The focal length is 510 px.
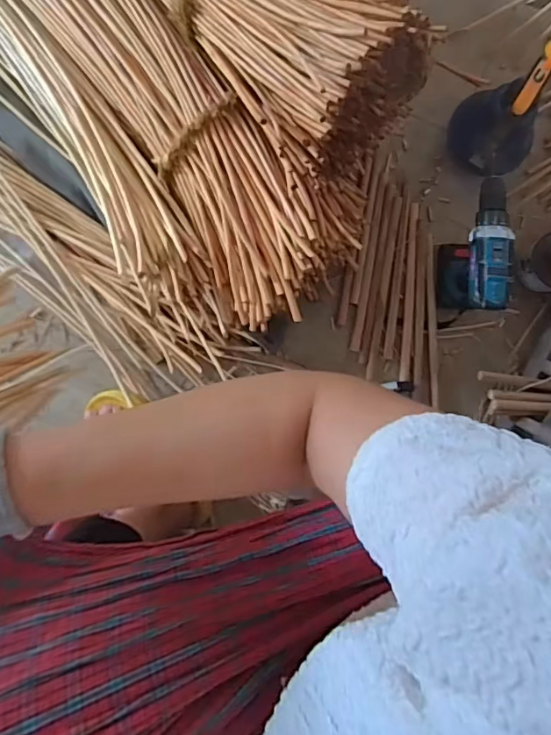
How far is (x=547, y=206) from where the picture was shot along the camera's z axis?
792mm

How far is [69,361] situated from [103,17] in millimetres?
522

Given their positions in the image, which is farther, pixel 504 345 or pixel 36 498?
pixel 504 345

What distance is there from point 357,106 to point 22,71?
1.888 ft

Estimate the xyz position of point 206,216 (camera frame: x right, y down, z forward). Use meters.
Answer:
(-0.094, -0.221, 0.713)

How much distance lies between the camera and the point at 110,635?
445mm

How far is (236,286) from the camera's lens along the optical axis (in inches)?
26.92

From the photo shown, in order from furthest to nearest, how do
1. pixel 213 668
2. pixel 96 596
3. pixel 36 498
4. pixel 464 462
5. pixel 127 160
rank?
pixel 127 160, pixel 96 596, pixel 213 668, pixel 36 498, pixel 464 462

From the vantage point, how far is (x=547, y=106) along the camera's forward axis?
2.536 ft

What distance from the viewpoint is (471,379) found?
833 millimetres

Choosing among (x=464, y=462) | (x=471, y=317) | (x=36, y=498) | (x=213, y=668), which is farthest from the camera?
(x=471, y=317)

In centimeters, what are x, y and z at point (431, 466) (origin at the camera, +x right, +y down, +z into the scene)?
(7.5, 4.3, 24.5)

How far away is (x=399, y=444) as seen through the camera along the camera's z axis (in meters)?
0.28

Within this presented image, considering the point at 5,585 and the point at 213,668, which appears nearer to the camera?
the point at 213,668

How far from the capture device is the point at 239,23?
567mm

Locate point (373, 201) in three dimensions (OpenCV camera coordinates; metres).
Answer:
(0.166, -0.287, 0.809)

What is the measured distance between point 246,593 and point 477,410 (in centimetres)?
52.6

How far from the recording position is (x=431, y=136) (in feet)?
2.59

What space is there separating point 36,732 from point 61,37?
0.82m

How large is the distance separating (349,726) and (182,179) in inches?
25.28

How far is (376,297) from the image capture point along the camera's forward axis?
82.6cm

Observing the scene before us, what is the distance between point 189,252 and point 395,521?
565 mm

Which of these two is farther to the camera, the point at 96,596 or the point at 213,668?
the point at 96,596
